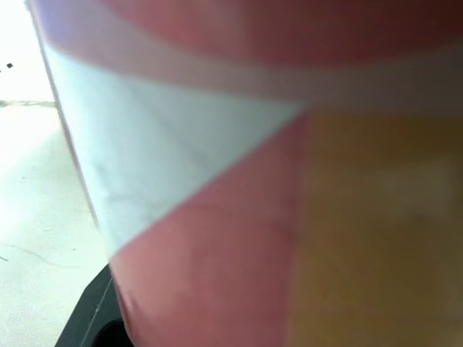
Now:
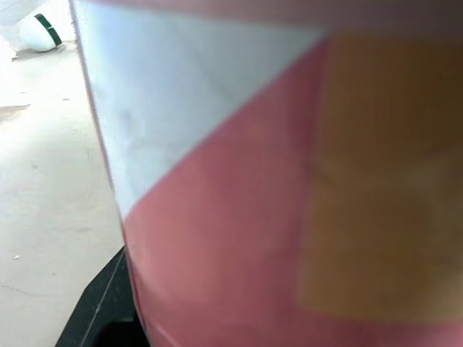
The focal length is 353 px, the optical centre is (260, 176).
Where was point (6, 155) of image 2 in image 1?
[58, 143]
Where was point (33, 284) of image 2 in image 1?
[54, 255]
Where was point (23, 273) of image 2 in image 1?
[48, 244]
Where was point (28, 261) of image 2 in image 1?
[55, 234]
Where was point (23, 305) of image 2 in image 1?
[42, 271]
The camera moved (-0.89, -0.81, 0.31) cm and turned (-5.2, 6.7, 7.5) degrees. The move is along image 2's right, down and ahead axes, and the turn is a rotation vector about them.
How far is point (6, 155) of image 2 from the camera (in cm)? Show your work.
Same point in image 1: (58, 143)
Lens distortion: small
With the camera's turn undone = (58, 143) rotated by (5.2, -6.7, -7.5) degrees = (-8, 139)
Parallax in y = 139 - 155 = -16 px
Pixels from centre = 139 - 176 = -37 px
Depth = (focal length * move down - pixels from centre * move ahead) / parallax = (353 * (-0.81) - (-37) * 0.31) / (-16) = (-285.93 - (-11.47)) / (-16) = -274.46 / (-16) = 17.2 cm
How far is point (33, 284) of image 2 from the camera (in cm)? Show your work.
Same point in image 1: (54, 255)
Lens distortion: small
With the camera's turn undone = (54, 255) rotated by (5.2, -6.7, -7.5) degrees = (11, 257)
Parallax in y = 257 - 284 = -27 px
Pixels from centre = 257 - 176 = 81 px
Depth = (focal length * move down - pixels from centre * move ahead) / parallax = (353 * (-0.81) - 81 * 0.31) / (-27) = (-285.93 - 25.11) / (-27) = -311.04 / (-27) = 11.5 cm
